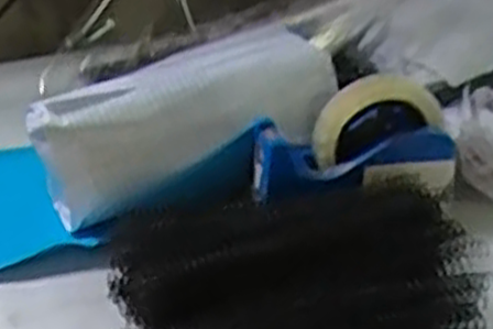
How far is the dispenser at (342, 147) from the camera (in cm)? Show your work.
Edge pixels: (252, 154), (454, 144)
Physical span ≈ 16.2 cm
Span in pixels = √((454 − 252)² + (154 − 144)²) = 202 px
Focal length ≈ 860 px
Depth = focal length × physical span ÷ span in pixels = 860 × 16.2 ÷ 202 = 69.0 cm
